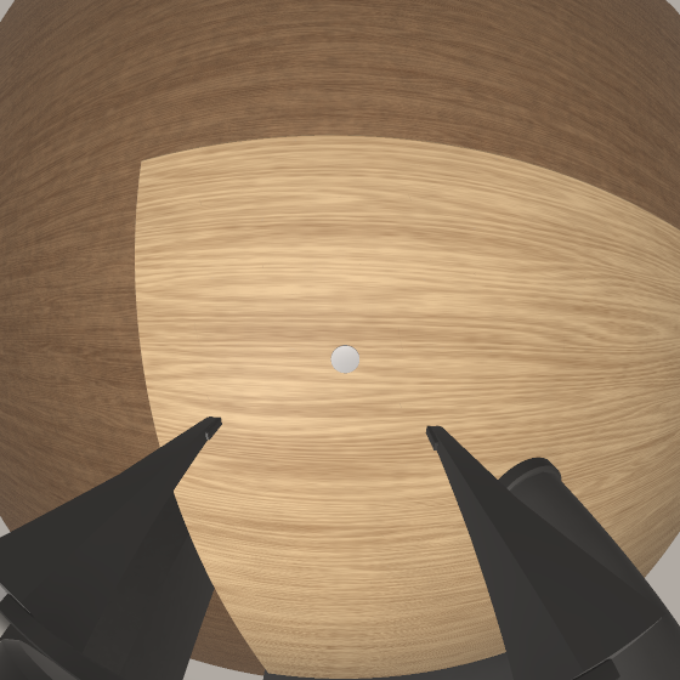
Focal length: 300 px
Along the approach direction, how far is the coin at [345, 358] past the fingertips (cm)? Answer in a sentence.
Projected onto the approach axis, the distance from the fingertips to the coin at [345, 358] comes to 9.8 centimetres.
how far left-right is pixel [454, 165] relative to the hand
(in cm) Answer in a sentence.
Seen from the wrist camera, pixel [454, 165] is offset from the fingertips by 9.5 centimetres to the right.
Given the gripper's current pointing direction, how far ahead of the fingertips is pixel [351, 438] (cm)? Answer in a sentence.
Looking down the gripper's axis, the fingertips are behind pixel [351, 438] by 10.1 centimetres.
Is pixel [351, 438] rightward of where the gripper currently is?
Yes.
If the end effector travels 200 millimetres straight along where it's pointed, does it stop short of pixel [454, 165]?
No.
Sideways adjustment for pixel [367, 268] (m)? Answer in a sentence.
With respect to the gripper tips, the lateral displacement of pixel [367, 268] is 0.026 metres to the right.
